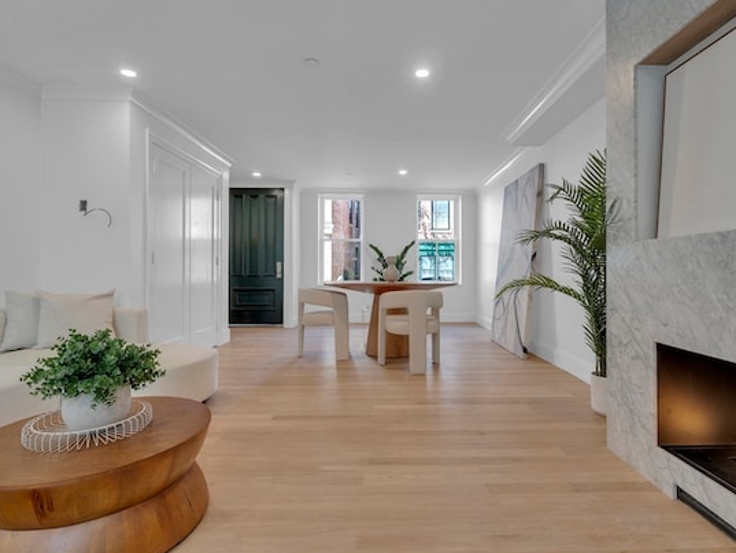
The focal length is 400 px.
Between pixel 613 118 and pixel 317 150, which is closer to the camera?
pixel 613 118

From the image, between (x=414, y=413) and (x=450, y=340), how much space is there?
9.45 feet

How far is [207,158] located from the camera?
4.92 metres

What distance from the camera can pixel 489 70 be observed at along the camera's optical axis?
9.35 ft

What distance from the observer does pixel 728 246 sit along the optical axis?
1.35 m

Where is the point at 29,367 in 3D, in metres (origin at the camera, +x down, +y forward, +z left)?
(0.52, 2.46, 1.95)

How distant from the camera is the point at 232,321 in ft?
22.7

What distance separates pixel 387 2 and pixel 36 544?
8.75 feet

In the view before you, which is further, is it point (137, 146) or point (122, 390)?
point (137, 146)

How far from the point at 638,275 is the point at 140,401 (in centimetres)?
232

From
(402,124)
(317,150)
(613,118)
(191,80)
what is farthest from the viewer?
(317,150)

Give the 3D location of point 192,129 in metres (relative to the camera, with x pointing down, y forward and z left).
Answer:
(-1.53, 4.30, 1.82)

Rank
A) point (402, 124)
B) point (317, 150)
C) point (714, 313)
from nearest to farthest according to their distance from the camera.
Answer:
point (714, 313), point (402, 124), point (317, 150)

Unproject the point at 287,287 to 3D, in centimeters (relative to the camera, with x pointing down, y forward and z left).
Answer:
(18, 678, 132)

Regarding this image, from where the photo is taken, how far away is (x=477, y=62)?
2742 millimetres

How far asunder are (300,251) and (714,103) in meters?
6.33

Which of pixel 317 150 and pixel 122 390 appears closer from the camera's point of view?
pixel 122 390

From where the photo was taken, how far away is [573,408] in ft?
8.87

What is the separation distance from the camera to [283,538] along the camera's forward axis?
1457 millimetres

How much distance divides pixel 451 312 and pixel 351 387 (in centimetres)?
441

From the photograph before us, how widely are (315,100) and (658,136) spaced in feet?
8.46

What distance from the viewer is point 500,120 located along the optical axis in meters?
3.81

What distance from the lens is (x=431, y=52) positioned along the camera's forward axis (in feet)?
8.67
